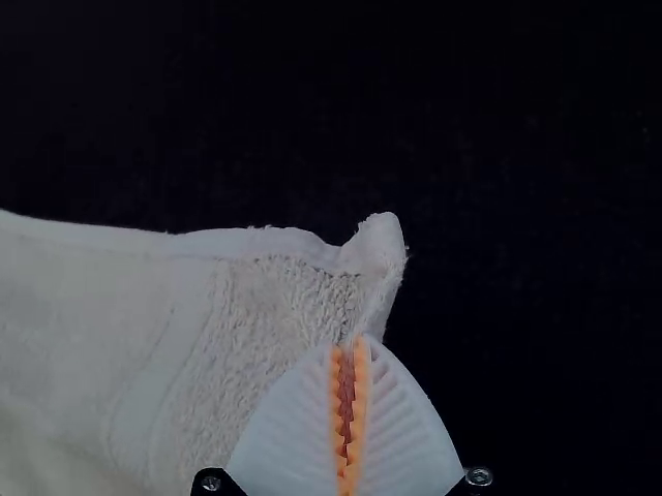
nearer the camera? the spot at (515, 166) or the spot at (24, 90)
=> spot at (515, 166)
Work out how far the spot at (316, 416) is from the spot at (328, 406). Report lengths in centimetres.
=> 0.3
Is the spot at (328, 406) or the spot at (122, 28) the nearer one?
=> spot at (328, 406)
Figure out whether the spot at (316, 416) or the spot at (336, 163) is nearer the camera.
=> spot at (316, 416)
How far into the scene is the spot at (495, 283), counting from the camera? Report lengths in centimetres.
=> 20.4
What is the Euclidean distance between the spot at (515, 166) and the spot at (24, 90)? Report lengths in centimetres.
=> 35.9
